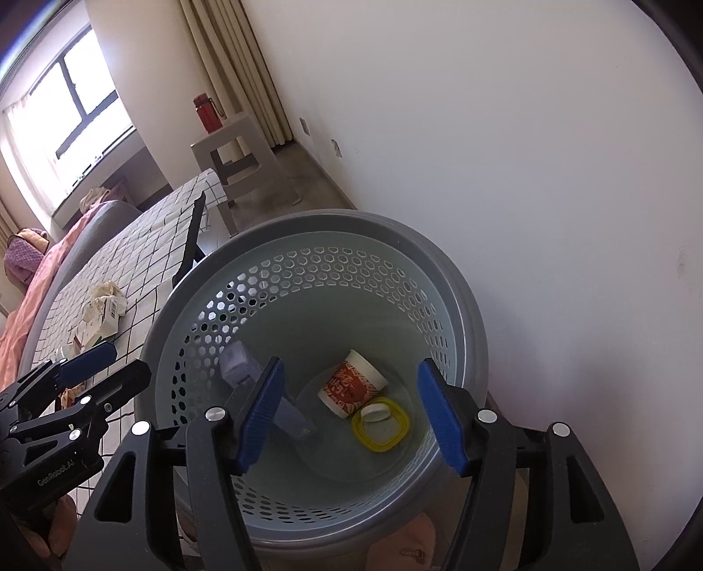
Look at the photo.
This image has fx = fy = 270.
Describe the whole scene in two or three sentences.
The view looks down into a grey perforated basket that holds a red and white paper cup, a yellow ring-shaped item and a clear plastic item, with gripper jaws in front. To the left is a surface covered with a white cloth with a dark grid pattern, and a plain white wall is on the right. Further back are a stool, a beige curtain and a bright window.

What's the distance between point (472, 273) and the perforated wastebasket at (456, 280) in inches? Reply in plain English.
9.3 inches or so.

Which one is less deep in the scene, point (327, 252) or point (345, 348)? Reply in plain English.
Point (327, 252), it seems.

Which is at a greater distance from the camera, point (181, 146) or the perforated wastebasket at (456, 280)? Reply in plain English.
Point (181, 146) is further.

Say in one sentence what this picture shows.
A black gripper with blue fingertips is held over a round grey plastic basket with holes in its sides, which has a few discarded-looking items at the bottom.

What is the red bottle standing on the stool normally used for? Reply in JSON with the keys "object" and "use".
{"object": "red bottle", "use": "holding and carrying drinks"}

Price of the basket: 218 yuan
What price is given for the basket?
218 yuan

